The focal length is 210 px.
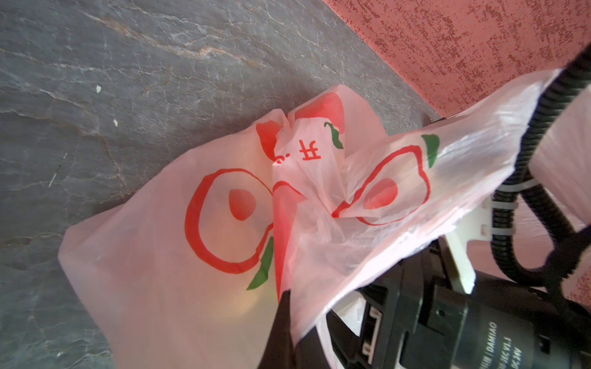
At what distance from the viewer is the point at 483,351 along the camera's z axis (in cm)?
10.4

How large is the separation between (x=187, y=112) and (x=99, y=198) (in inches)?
4.11

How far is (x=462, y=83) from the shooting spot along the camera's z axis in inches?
25.22

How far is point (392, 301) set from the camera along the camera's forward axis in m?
0.10

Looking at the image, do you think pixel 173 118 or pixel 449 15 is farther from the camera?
pixel 449 15

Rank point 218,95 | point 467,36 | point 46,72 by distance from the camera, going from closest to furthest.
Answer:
point 46,72 < point 218,95 < point 467,36

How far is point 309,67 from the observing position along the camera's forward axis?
352 millimetres

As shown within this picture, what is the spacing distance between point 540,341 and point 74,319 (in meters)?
0.27

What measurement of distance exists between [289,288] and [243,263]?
4.99 inches

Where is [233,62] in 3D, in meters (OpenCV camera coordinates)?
(-0.076, -0.143, 0.262)

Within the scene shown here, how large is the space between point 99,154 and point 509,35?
824mm

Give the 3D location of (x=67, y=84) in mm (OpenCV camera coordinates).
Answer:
(-178, -73, 163)

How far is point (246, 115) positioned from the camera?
0.26m

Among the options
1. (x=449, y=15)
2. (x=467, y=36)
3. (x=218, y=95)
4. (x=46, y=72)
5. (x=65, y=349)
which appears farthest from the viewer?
(x=467, y=36)

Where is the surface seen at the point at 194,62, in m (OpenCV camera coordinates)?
(-0.110, -0.126, 0.231)

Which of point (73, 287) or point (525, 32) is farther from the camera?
point (525, 32)

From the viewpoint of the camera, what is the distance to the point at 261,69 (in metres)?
0.29

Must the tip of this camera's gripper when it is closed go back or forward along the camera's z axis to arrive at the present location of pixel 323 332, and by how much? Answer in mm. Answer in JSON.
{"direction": "back", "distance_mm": 18}

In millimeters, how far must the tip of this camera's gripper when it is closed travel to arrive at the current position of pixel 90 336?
150

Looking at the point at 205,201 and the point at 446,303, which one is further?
the point at 205,201

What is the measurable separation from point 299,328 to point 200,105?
222 mm

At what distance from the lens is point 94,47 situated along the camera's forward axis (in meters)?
0.18

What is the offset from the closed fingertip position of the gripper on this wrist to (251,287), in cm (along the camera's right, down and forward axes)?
(-3.9, 4.2, 10.5)

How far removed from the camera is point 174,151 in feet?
0.65

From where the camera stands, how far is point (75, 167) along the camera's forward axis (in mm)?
155

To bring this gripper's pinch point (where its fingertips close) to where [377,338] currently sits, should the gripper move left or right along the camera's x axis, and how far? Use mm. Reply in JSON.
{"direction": "right", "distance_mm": 43}

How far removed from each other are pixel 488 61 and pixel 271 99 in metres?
0.67
